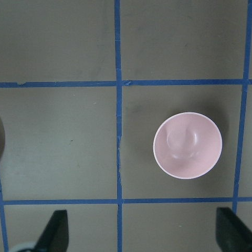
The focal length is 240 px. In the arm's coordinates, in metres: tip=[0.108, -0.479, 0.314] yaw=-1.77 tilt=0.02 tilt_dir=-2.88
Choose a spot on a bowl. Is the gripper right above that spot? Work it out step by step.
Bowl: at (188, 145)
Going straight down, the gripper lands at: (128, 136)
Offset right in the image ≈ 0.114 m
Offset up in the image ≈ -0.020 m
Image right, in the arm's axes = (cos(yaw), sin(yaw)) = (cos(-1.77), sin(-1.77)) = (-0.198, -0.980)
Image up, in the arm's axes = (-sin(yaw), cos(yaw)) = (0.980, -0.198)
Move = offset right · image right + offset up · image up = 0.114 · (-0.198, -0.980) + (-0.020) · (0.980, -0.198) = (-0.042, -0.108) m
New position = tip + move = (0.108, -0.479) + (-0.042, -0.108) = (0.066, -0.587) m
Distance to move = √((-0.042)² + (-0.108)²) = 0.116 m
Lined up (within 0.02 m)? 0.116 ≥ 0.02, so no
